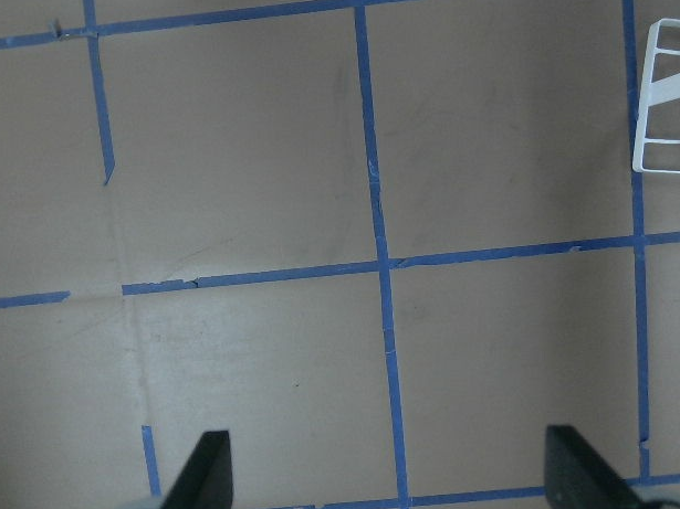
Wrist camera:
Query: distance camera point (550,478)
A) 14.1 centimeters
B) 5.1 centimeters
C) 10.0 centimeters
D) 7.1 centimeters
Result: A
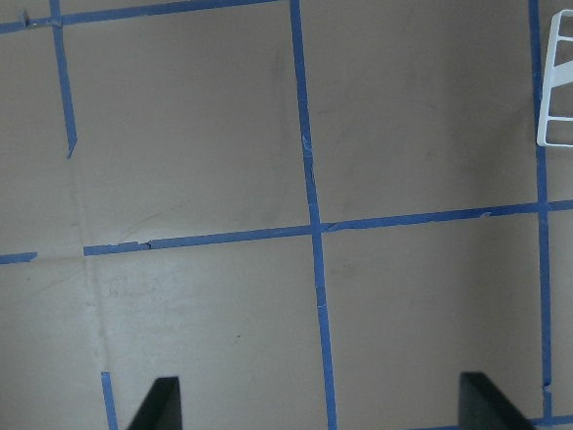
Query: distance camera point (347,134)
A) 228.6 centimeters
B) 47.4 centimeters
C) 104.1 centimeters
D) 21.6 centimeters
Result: B
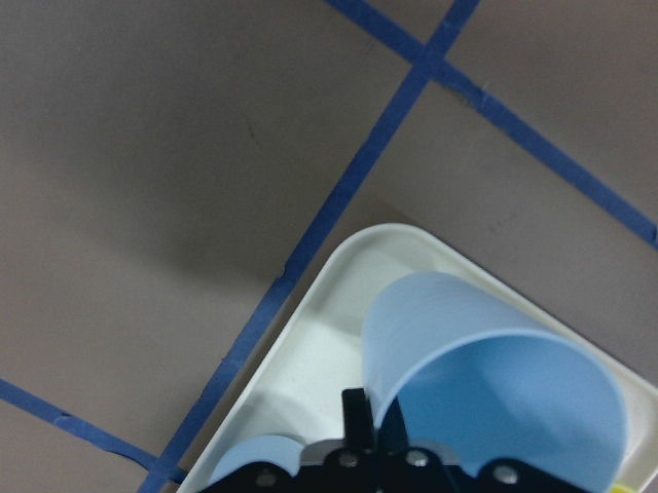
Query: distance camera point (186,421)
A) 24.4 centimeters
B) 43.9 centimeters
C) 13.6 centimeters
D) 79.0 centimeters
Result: A
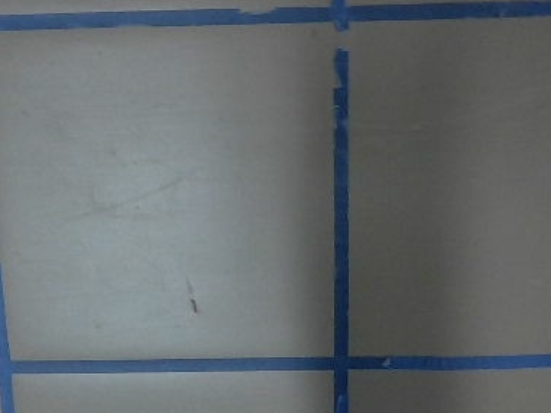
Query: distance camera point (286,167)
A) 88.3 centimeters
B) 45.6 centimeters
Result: B
